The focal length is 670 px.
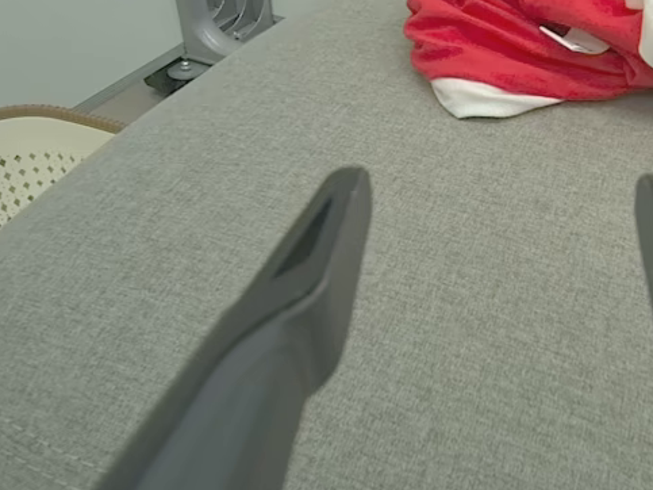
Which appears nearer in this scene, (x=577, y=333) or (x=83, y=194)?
(x=577, y=333)

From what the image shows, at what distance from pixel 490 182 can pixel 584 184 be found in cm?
4.2

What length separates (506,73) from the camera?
31.2cm

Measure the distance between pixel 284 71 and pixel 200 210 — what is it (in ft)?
0.39

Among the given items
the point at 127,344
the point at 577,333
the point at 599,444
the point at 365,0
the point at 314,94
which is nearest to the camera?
the point at 599,444

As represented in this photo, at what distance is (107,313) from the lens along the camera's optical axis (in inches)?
10.41

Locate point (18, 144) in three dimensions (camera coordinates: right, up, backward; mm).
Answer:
(-299, 102, -719)

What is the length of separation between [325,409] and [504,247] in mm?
91

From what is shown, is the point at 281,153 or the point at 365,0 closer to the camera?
the point at 281,153

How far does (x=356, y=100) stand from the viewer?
1.112 ft

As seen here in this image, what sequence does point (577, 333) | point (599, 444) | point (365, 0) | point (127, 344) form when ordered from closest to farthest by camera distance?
point (599, 444), point (577, 333), point (127, 344), point (365, 0)

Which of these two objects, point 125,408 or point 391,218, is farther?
point 391,218

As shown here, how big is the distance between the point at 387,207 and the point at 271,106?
0.10 metres

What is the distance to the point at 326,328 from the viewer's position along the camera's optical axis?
3.35 inches

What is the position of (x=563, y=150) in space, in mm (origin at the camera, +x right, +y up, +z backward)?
(109, 43, -294)

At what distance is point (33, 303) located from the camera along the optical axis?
0.27 meters

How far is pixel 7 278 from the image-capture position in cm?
28.5

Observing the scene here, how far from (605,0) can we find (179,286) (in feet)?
0.77

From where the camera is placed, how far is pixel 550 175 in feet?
0.93

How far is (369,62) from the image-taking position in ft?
1.20

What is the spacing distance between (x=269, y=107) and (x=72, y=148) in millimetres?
442

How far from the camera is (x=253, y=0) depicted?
0.99 meters

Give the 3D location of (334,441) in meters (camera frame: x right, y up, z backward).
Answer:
(0.003, -0.062, -0.223)
